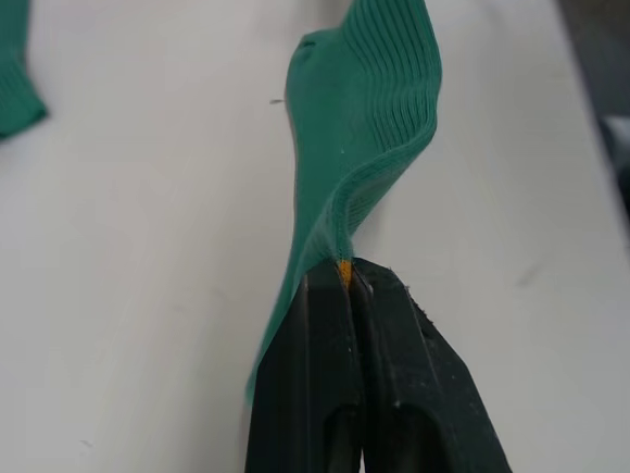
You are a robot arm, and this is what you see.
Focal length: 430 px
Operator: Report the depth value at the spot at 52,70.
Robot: 25.2 cm.
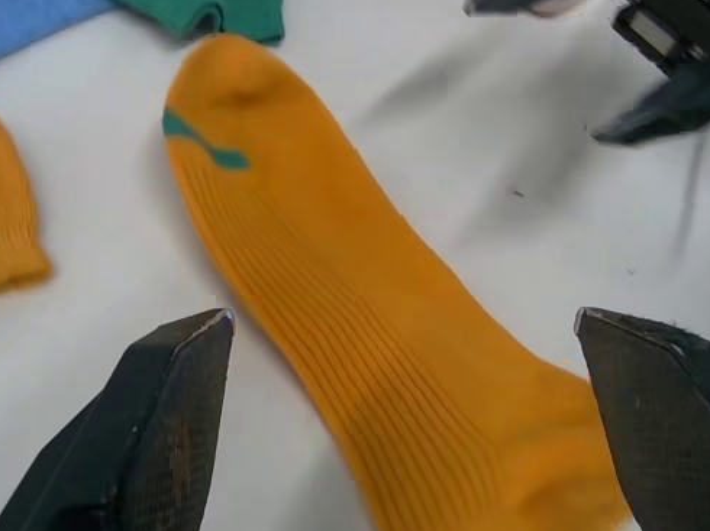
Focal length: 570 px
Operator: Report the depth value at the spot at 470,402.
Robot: 17.5 cm.
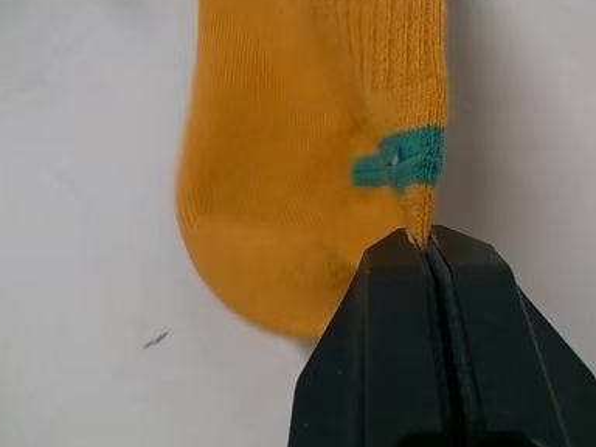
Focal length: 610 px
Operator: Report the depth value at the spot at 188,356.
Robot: 12.8 cm.
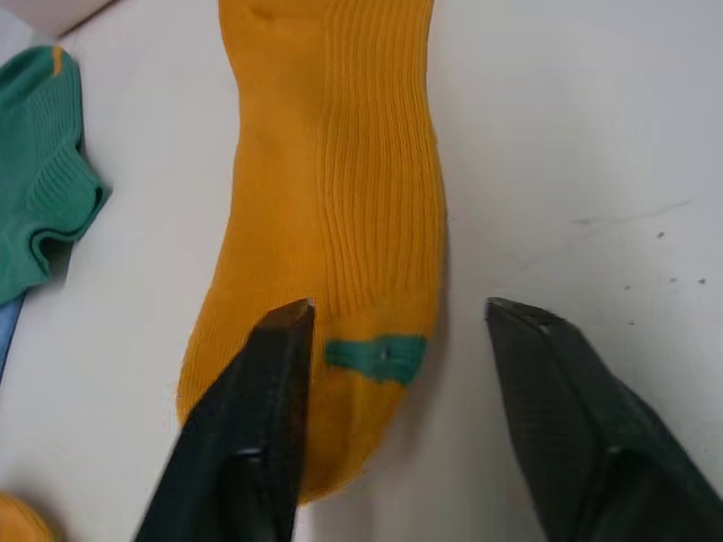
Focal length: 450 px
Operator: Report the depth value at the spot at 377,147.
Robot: 12.1 cm.
